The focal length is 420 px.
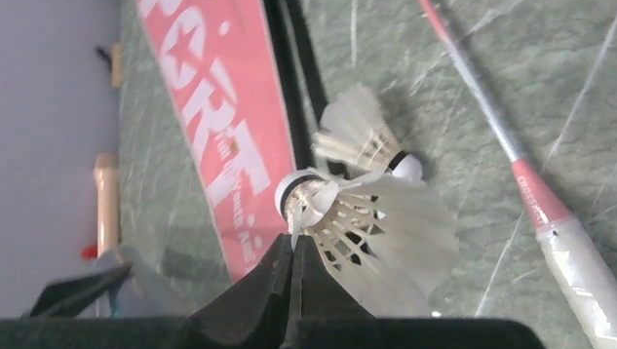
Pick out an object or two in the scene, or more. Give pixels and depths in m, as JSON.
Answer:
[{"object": "shuttlecock", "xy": [382, 223], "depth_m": 0.175}]

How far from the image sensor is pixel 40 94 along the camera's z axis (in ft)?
2.24

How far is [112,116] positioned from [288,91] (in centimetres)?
48.1

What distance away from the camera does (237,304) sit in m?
0.08

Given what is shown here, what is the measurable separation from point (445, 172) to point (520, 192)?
0.176ft

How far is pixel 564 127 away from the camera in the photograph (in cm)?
25.7

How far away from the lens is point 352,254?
0.573ft

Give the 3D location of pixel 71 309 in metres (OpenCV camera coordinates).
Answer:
(-0.206, 0.117, 0.362)

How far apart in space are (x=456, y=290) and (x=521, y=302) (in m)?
0.04

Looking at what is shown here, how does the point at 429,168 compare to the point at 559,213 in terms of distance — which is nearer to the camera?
the point at 559,213

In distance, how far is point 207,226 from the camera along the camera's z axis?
0.53m

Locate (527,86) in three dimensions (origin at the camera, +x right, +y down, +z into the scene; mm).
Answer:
(142, -57, 273)

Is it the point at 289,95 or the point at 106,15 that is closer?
the point at 289,95

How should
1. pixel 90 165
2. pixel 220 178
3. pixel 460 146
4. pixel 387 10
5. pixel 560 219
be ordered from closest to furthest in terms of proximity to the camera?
1. pixel 560 219
2. pixel 460 146
3. pixel 387 10
4. pixel 220 178
5. pixel 90 165

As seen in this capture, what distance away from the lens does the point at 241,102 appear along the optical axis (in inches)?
18.26

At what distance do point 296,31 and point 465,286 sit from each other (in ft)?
0.92

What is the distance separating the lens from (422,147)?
32.4cm

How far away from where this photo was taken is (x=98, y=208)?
0.71 m
